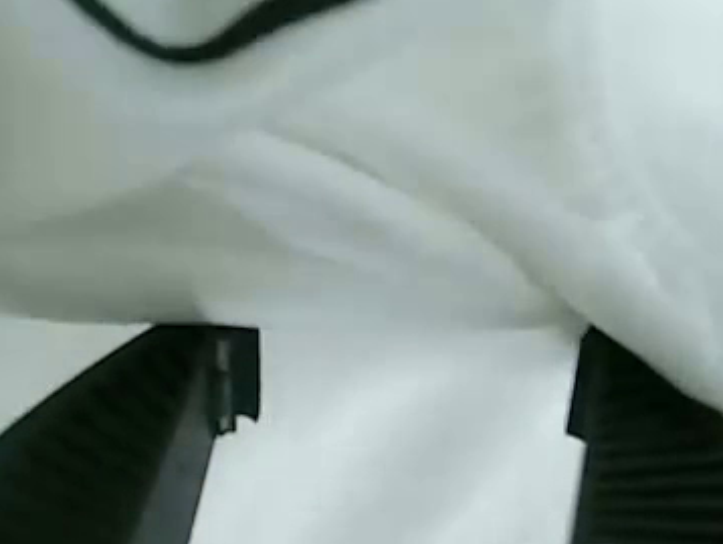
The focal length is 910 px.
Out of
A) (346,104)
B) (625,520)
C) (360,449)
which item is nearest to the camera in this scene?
(625,520)

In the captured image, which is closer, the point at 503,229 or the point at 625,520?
the point at 625,520

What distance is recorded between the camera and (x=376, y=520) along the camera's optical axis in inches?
5.98

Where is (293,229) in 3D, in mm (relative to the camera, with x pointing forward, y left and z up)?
(125, 9, 6)

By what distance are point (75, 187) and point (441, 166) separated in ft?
0.16

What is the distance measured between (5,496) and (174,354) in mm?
30

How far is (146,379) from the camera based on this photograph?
0.11 metres

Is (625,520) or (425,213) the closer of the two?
(625,520)

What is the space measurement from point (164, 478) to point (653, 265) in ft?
0.23

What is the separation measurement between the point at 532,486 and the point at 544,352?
0.076ft

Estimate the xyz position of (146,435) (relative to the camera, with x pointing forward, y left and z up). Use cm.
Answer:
(10.1, 2.3, -1.8)

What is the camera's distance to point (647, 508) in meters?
0.09

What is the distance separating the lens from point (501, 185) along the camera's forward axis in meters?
0.12

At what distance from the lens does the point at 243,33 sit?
11.0 centimetres

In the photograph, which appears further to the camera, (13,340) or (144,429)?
(13,340)

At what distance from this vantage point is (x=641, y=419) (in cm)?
10.7

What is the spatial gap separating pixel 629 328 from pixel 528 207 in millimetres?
21

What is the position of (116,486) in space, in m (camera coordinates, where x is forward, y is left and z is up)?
(0.093, 0.025, -0.021)

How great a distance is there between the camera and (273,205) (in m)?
0.12

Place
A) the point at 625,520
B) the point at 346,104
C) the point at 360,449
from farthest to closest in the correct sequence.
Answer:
the point at 360,449 → the point at 346,104 → the point at 625,520

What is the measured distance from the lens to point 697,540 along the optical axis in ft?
0.30

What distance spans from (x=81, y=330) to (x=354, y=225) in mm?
43

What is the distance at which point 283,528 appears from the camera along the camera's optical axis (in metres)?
0.15
